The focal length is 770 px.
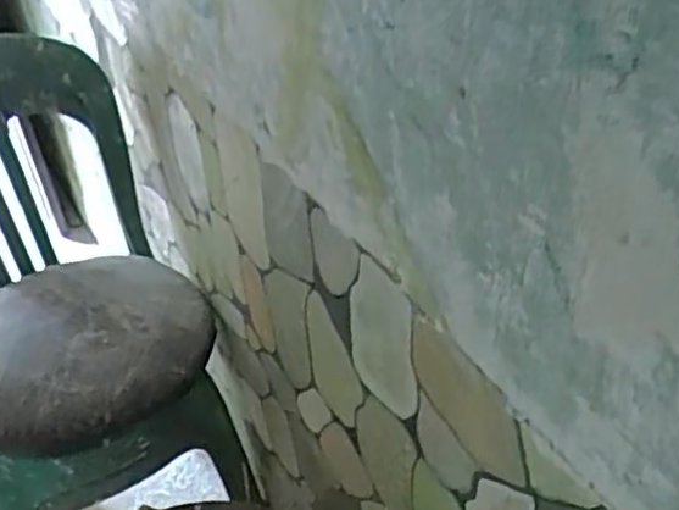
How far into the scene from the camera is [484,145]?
466mm

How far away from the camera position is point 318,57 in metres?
0.614

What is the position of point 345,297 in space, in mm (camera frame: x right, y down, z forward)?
(6, 41, 759)

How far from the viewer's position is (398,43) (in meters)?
0.510

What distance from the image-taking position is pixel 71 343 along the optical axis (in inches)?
42.98

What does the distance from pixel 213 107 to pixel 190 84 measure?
63mm

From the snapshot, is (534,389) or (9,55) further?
(9,55)

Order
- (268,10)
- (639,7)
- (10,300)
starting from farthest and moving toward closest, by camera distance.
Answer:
(10,300) > (268,10) > (639,7)

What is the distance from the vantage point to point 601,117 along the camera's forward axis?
1.201 feet

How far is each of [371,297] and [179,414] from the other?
67.7cm

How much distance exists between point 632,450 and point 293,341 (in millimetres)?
568

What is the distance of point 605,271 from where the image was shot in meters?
0.409

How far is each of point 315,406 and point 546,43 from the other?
2.202 ft

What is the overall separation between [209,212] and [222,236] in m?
0.037

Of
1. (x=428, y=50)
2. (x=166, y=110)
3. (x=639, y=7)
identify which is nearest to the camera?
(x=639, y=7)

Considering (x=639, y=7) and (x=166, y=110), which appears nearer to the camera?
(x=639, y=7)

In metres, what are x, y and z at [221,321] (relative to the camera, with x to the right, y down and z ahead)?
(-0.185, 0.104, 1.204)

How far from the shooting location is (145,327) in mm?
1126

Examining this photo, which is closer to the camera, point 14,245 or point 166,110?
point 166,110

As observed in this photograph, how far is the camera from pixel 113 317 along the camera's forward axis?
3.709 ft

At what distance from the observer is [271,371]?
109.1 centimetres

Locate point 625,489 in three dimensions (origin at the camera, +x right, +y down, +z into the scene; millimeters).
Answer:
(175, 143, 473)

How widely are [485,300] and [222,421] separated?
854 millimetres
